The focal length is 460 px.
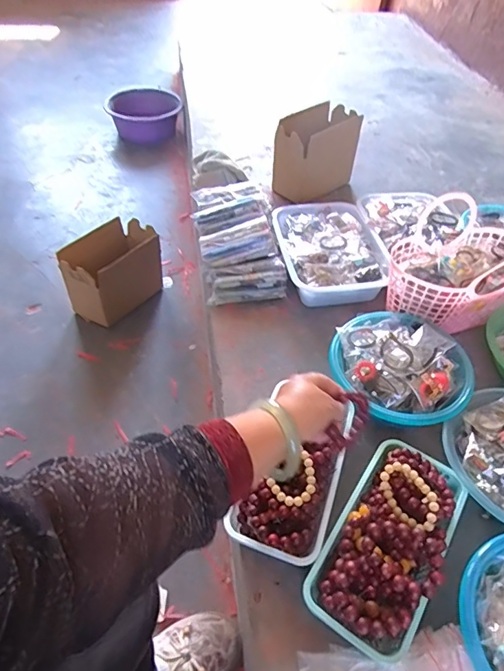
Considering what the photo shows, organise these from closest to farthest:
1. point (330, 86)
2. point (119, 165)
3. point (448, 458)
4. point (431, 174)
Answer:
point (448, 458)
point (431, 174)
point (119, 165)
point (330, 86)

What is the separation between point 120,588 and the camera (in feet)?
0.96

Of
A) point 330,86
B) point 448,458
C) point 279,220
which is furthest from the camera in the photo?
point 330,86

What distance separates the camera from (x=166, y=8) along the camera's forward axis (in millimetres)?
2293

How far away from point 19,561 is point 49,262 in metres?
1.13

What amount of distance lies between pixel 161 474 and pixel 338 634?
0.38 metres

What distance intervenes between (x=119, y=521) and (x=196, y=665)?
48.9 centimetres

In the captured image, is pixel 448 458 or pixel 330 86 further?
pixel 330 86

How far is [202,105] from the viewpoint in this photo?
146.1cm

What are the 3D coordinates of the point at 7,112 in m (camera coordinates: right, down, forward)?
(-0.885, -0.810, 1.662)

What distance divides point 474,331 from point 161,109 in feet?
4.34

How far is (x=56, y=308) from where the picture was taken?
112.0 centimetres

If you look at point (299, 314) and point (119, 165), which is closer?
point (299, 314)

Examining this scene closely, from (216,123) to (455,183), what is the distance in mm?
715

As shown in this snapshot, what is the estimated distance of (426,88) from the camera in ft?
5.54

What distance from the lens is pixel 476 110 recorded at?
5.213 ft

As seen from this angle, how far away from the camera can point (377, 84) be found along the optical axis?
1725 mm

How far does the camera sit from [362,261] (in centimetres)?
92.7

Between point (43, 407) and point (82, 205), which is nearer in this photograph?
point (43, 407)

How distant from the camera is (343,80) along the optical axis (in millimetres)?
1734

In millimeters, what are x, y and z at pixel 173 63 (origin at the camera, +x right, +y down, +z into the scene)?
(-341, -1183, 1996)

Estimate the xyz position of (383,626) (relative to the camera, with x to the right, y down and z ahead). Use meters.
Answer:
(0.145, 0.321, 0.514)

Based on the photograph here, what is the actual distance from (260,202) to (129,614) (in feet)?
2.59
